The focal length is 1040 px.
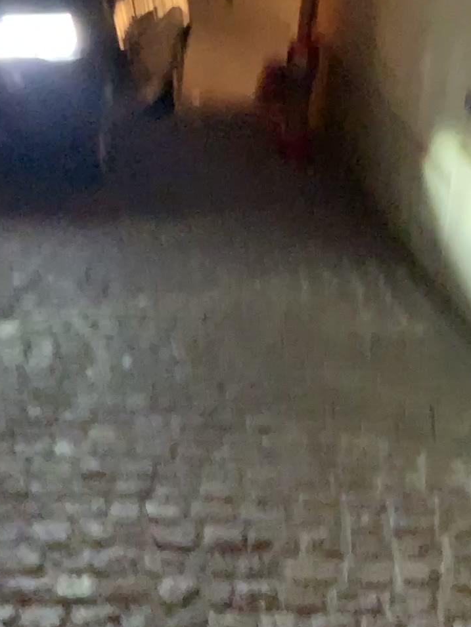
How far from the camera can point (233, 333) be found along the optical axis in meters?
3.74

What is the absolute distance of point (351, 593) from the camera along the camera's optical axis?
2.22 metres

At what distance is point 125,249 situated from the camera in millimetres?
4763

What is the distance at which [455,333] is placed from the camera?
3.80m

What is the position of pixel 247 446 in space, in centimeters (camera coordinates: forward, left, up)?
(288, -3, -37)

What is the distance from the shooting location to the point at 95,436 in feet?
9.62

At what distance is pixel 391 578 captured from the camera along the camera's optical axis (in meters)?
2.27

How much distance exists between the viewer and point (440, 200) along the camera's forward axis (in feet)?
14.1

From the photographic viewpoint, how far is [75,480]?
2.69m

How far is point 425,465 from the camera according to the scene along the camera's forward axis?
2.78 meters
